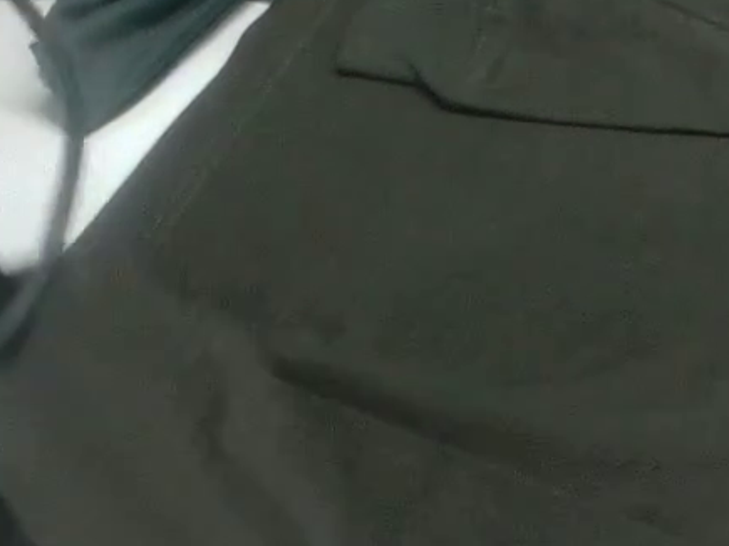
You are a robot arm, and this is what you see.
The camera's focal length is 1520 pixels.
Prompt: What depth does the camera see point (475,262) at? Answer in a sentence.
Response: Relative to the camera, point (475,262) sits at a depth of 19.8 inches.

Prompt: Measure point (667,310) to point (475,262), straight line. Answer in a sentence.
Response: The direct distance between point (667,310) and point (475,262) works out to 2.6 inches.

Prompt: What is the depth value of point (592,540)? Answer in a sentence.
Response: From the lens, point (592,540) is about 16.7 inches away.

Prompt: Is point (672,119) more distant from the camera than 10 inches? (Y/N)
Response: Y

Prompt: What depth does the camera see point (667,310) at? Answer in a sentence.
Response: In camera coordinates, point (667,310) has a depth of 18.7 inches.

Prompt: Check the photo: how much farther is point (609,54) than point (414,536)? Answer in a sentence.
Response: Along the depth axis, point (609,54) lies beyond point (414,536) by 4.4 inches.

